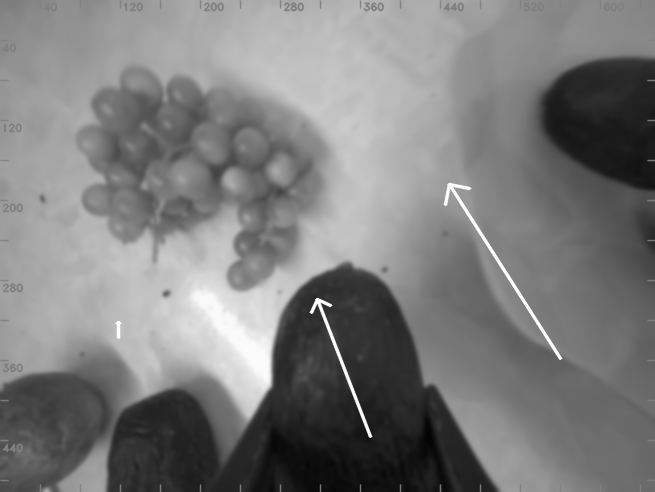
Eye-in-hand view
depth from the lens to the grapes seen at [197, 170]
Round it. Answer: roughly 14 centimetres
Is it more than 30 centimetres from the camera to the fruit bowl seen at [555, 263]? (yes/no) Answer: no
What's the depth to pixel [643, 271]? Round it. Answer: roughly 14 centimetres
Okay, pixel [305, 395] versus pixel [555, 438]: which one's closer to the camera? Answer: pixel [305, 395]
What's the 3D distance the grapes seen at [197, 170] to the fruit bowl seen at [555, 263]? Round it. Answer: roughly 19 centimetres
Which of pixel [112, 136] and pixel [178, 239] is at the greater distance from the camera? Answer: pixel [178, 239]
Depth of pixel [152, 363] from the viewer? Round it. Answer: roughly 20 centimetres
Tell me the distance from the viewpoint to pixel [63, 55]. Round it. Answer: roughly 23 centimetres
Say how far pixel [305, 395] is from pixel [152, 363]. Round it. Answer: roughly 18 centimetres
